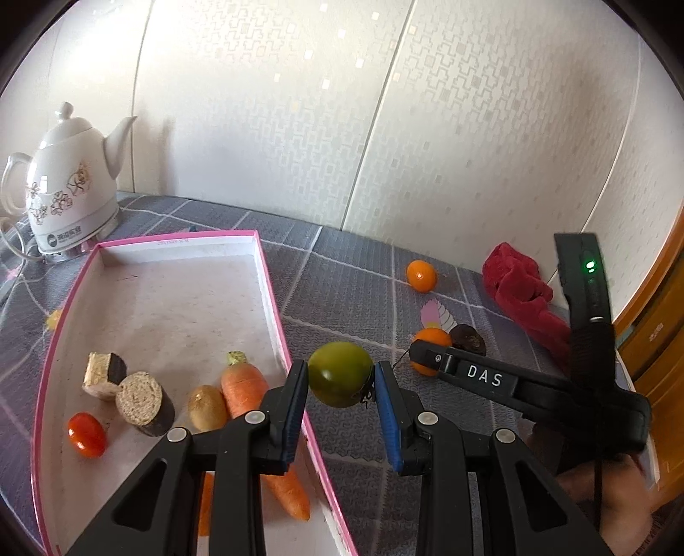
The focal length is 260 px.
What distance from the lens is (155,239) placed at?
0.213m

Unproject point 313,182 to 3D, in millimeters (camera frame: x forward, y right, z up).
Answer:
(326, -35, 155)

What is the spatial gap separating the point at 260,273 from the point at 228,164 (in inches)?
7.93

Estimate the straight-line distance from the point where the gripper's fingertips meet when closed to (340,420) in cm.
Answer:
6.2

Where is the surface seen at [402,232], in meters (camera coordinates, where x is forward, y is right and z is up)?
(0.361, 0.089, 0.094)

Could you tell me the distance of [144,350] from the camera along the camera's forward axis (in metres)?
0.159

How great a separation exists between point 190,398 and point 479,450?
0.500 feet

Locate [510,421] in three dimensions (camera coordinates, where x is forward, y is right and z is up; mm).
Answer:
(188, 159, -116)

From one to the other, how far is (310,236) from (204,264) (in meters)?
0.139

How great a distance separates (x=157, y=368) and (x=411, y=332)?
224mm

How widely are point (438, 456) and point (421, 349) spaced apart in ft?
0.425

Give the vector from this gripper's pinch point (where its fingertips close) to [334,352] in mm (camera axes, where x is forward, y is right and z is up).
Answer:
(-12, -2, 10)

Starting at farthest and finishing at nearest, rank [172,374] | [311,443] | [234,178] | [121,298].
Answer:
[234,178] > [121,298] > [172,374] > [311,443]

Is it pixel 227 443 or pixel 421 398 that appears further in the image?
pixel 421 398

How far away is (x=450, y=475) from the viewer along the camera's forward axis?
5.2cm

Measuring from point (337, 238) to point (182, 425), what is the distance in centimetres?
27.7

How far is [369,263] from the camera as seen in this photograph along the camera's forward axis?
12.46 inches

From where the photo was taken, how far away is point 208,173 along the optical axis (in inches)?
12.60

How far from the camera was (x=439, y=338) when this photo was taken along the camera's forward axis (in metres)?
0.205

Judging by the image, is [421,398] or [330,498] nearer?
[330,498]

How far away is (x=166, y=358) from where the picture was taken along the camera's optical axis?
6.32 inches

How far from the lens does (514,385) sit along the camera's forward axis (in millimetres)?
90

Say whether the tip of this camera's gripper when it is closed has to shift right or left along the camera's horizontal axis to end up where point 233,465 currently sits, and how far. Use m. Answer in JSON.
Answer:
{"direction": "left", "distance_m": 0.028}

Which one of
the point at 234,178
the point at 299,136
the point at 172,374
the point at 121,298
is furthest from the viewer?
the point at 234,178

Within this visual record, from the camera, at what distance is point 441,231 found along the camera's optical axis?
0.351 meters

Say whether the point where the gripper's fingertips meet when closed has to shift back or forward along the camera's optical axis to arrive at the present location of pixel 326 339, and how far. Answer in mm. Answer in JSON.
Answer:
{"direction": "forward", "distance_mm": 87}

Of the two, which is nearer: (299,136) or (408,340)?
(408,340)
